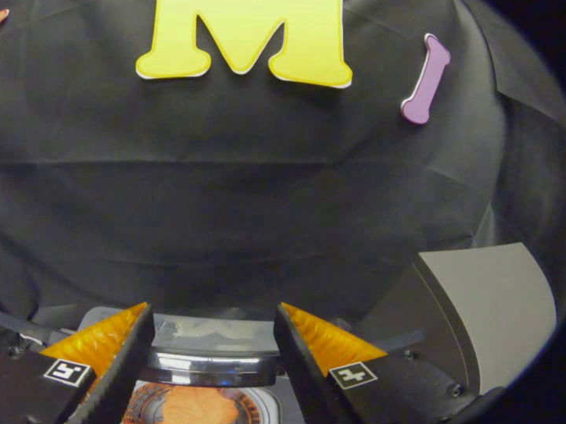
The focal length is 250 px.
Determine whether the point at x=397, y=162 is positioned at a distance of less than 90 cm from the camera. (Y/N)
Y

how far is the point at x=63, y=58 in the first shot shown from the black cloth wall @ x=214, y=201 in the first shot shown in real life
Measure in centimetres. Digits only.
45.2

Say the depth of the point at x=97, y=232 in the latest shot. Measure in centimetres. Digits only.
46.3

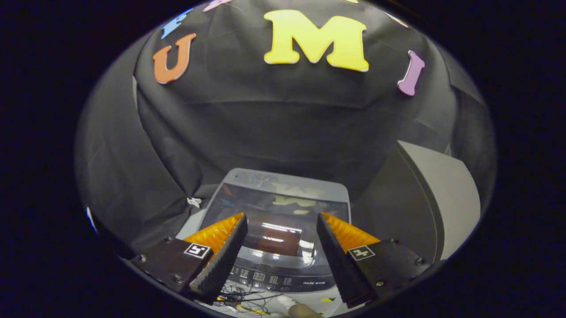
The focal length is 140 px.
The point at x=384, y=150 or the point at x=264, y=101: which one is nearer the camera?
point at x=264, y=101

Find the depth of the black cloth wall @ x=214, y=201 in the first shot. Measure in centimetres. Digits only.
49.4

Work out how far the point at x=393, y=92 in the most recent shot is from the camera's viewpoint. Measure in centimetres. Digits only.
39.4

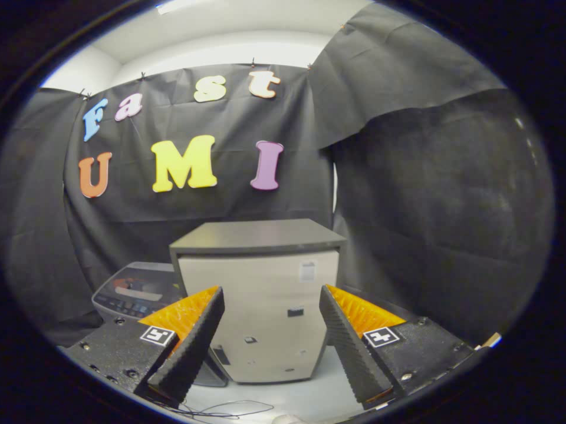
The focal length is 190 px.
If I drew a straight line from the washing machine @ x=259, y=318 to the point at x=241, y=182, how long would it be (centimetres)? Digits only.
75.8

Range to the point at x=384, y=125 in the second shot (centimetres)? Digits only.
51.3

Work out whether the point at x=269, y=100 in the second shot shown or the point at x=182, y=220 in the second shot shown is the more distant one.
point at x=182, y=220 in the second shot shown

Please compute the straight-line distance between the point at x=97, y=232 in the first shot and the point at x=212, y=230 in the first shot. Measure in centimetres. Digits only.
27.7

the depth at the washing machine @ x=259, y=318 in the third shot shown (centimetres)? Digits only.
39.1

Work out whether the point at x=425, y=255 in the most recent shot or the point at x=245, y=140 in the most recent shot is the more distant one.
point at x=245, y=140 in the most recent shot

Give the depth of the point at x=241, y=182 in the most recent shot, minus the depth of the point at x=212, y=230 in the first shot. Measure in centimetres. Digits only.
42.3

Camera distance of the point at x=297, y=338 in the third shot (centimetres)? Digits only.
42.6

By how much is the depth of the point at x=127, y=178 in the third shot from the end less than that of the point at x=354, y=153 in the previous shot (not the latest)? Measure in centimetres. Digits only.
23.0

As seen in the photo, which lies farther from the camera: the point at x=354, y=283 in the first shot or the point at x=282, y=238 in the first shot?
point at x=354, y=283 in the first shot

